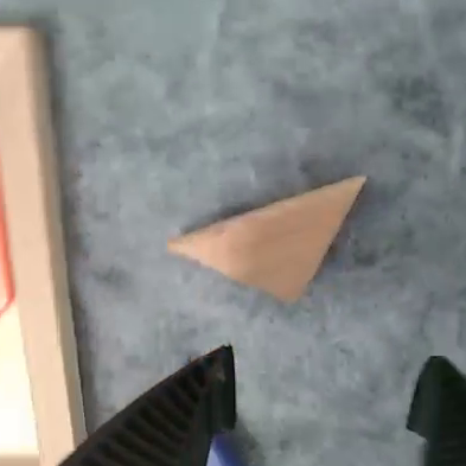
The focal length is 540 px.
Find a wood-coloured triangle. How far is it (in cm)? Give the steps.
Location: (273, 238)
Edges: (264, 206), (295, 298)
Size in the image = √((295 - 264)² + (298 - 206)²) = 97 px
Actual size ≈ 2.3 cm
Distance = focal length × actual size / size in the image = 540 × 2.3 / 97 = 12.8 cm
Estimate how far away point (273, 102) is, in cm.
12.0
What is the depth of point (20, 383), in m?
0.145
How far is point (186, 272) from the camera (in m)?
0.136
